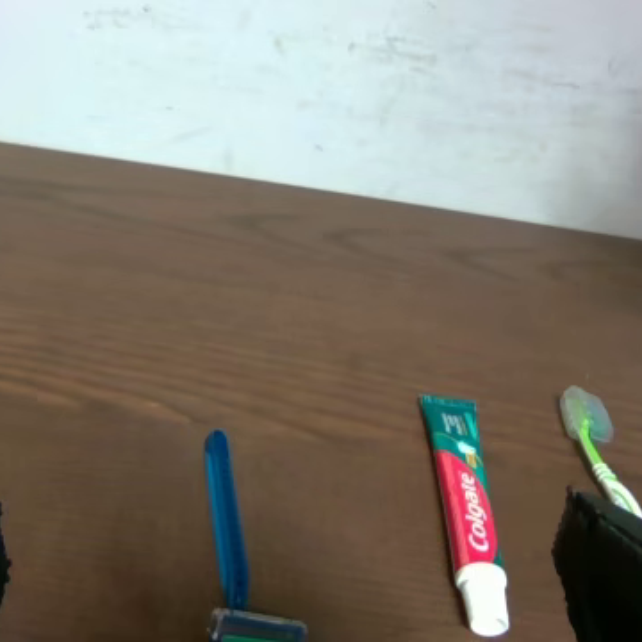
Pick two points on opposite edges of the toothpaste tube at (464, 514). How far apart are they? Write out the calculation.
True size ≈ 2.2 cm
Endpoints: (446, 518), (490, 510)
Size in pixels = √((490 − 446)² + (518 − 510)²) = 45 px
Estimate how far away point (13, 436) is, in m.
0.298
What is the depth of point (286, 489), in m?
0.295
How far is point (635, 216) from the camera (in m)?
0.595
